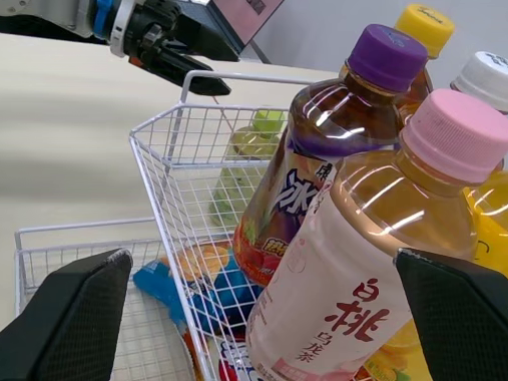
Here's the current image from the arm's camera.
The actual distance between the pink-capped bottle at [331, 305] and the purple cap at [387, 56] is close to 10.4 centimetres.
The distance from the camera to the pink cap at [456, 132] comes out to 11.8 centimetres.
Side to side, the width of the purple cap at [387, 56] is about 2.9 centimetres.
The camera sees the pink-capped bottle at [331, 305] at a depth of 15.3 centimetres.
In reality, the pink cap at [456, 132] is 2.9 centimetres wide.
